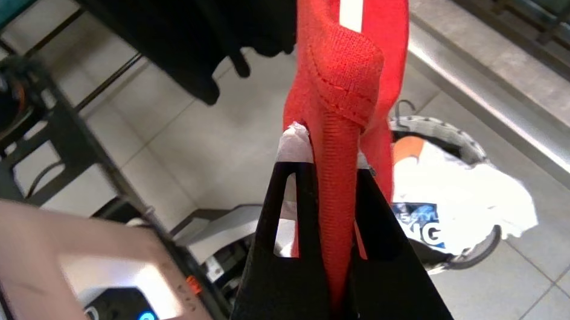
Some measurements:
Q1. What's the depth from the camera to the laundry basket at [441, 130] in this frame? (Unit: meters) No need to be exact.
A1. Approximately 0.87 m.

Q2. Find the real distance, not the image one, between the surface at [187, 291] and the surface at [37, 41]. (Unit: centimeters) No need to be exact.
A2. It's about 165 cm.

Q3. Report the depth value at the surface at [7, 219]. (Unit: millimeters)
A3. Around 237 mm.

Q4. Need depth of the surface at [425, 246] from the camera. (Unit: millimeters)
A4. 806 mm.

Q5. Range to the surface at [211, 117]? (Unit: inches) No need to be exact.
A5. That's 55 in.

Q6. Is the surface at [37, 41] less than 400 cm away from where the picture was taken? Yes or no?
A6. Yes

